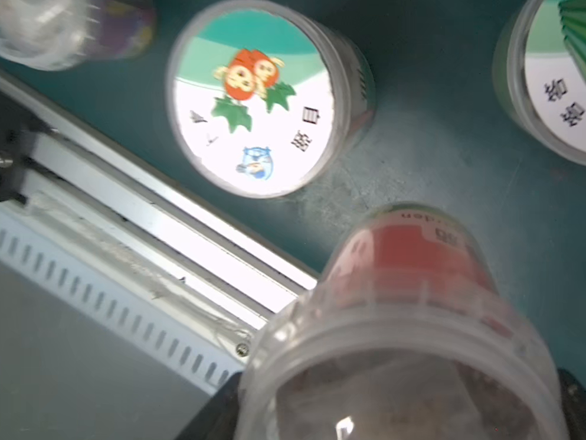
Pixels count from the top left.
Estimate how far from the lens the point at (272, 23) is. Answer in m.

Estimated at 0.171 metres.

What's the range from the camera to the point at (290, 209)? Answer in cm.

Depth: 29.1 centimetres.

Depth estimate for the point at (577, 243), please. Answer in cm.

I'd estimate 22.7 centimetres.

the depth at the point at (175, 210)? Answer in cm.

Somewhere near 32.4 centimetres.

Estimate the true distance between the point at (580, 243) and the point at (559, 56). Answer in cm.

Roughly 14.4 centimetres.

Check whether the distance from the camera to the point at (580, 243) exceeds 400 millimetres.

no

